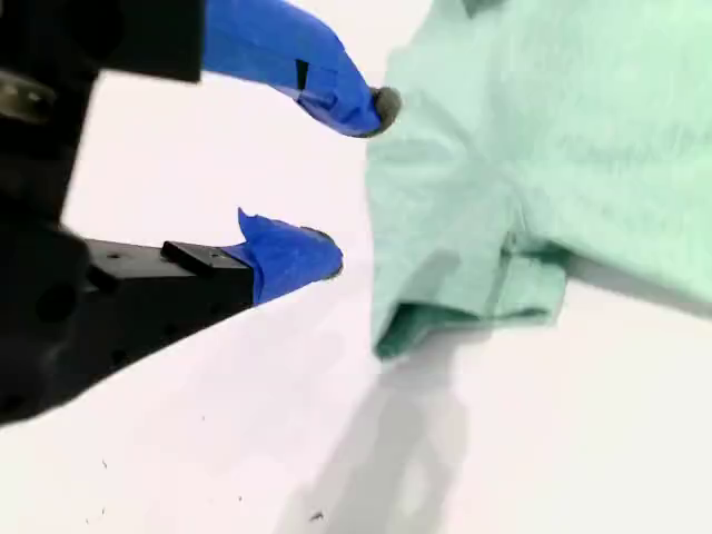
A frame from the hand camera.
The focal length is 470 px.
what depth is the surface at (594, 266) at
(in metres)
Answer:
around 0.147 metres
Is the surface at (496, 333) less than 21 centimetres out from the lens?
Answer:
yes
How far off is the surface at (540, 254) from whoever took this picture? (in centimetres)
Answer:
around 15.8 centimetres
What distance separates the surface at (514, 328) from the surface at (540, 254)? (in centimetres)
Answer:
around 2.8 centimetres
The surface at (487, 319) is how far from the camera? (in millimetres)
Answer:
around 159 millimetres
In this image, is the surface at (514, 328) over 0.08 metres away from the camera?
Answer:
yes
